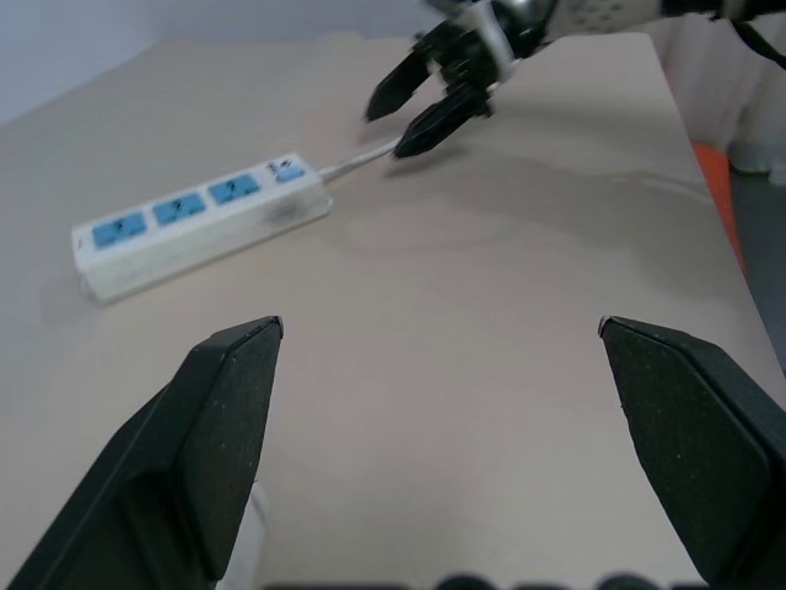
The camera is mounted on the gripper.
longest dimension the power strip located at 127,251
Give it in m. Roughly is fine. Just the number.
0.17
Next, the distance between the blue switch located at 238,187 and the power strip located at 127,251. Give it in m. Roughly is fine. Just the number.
0.09
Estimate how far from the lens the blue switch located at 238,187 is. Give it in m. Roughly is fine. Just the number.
0.36
